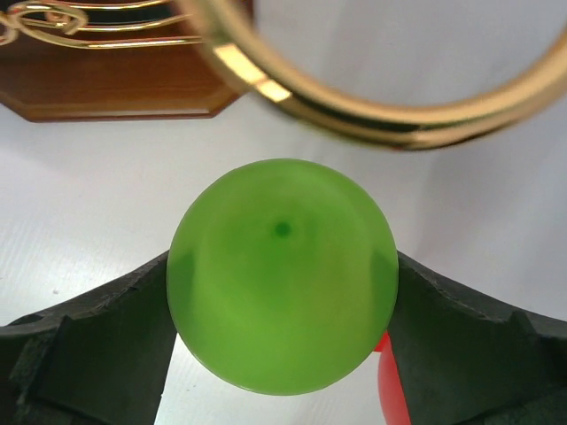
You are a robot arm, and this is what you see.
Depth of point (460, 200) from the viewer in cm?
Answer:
Approximately 29.7 cm.
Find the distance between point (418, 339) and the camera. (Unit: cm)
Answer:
Approximately 10.5 cm.
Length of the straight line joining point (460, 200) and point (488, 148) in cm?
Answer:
Approximately 5.1 cm.
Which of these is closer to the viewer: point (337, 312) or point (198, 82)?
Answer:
Point (337, 312).
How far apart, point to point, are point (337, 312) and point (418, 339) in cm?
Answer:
Approximately 2.6 cm.
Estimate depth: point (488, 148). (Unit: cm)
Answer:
Approximately 29.4 cm.
